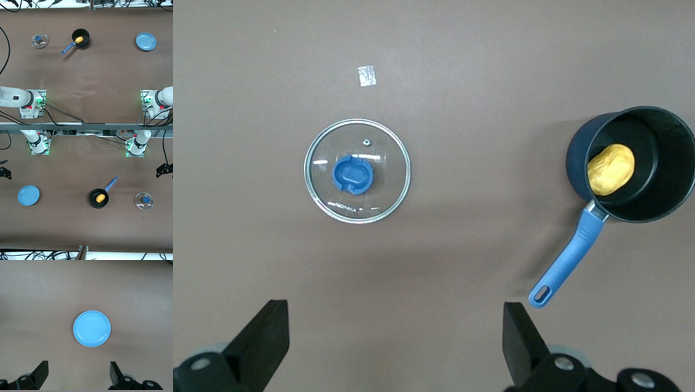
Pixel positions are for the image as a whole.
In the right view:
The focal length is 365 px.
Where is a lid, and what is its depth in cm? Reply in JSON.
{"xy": [358, 171], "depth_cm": 54.2}
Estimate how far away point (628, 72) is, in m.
0.585
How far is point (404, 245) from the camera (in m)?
0.609
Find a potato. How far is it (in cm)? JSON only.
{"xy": [610, 169], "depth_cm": 55.3}
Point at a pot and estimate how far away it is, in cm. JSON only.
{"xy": [670, 153], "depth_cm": 56.7}
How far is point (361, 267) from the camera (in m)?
0.612
